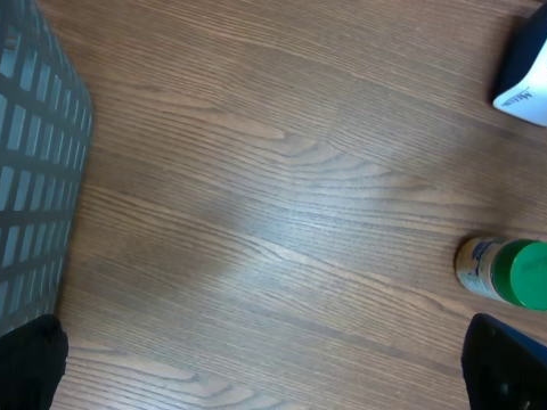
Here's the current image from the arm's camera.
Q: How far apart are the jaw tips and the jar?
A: 35.5 cm
